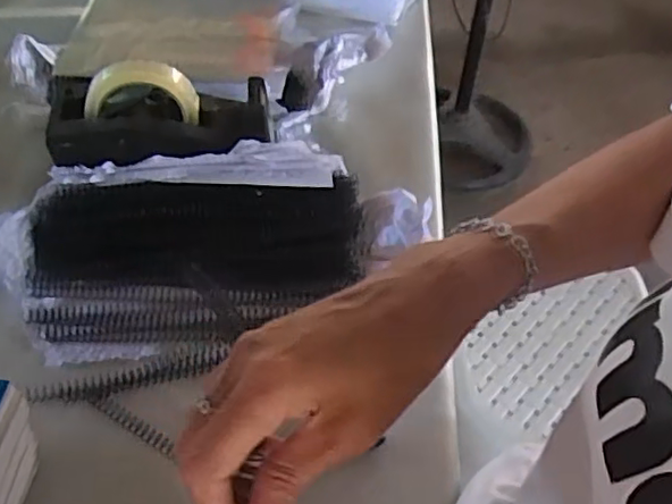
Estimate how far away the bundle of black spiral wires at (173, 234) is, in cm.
58.3
